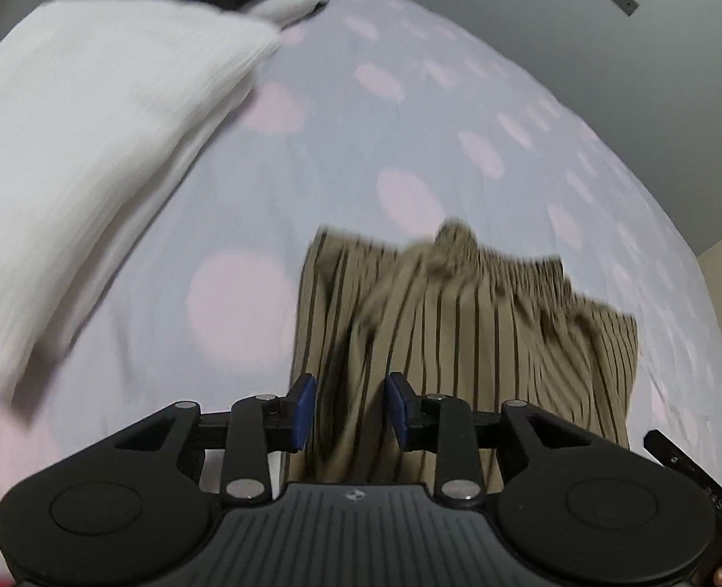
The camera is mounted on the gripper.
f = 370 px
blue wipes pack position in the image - Not in the image
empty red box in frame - No
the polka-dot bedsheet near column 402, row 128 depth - 14.3 inches
